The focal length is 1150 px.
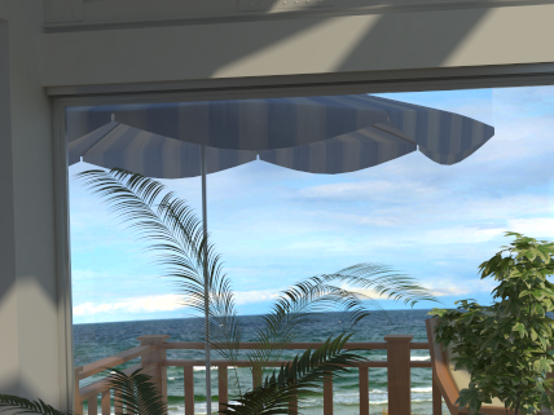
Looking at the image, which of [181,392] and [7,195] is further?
[181,392]

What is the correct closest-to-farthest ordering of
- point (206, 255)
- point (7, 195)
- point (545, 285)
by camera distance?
point (545, 285)
point (7, 195)
point (206, 255)

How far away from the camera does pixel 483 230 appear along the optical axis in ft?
14.0

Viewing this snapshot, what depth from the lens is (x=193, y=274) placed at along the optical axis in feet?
14.6

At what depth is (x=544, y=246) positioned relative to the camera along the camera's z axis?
3370 millimetres

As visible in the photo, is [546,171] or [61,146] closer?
[546,171]

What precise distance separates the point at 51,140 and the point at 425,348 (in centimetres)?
167

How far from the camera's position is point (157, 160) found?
4488 millimetres

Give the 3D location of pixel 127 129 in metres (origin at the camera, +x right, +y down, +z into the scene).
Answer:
(-0.59, -0.30, 4.51)

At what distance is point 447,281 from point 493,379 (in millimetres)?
908

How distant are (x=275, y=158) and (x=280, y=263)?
1.32ft

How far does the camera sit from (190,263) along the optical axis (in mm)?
4459

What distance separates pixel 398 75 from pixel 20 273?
5.12 ft

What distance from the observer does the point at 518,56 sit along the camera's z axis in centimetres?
413

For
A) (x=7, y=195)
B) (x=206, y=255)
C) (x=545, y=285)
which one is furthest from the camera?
(x=206, y=255)

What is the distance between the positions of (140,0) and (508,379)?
204 centimetres

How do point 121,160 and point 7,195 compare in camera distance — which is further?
point 121,160

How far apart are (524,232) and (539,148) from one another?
1.02ft

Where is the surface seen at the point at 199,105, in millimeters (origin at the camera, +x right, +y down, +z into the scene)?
(-298, -393, 4461)

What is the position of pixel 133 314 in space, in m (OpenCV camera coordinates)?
(-0.56, 0.42, 4.50)

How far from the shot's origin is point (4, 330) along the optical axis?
163 inches

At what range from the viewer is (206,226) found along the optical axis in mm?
4452

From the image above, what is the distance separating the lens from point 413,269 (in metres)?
4.31
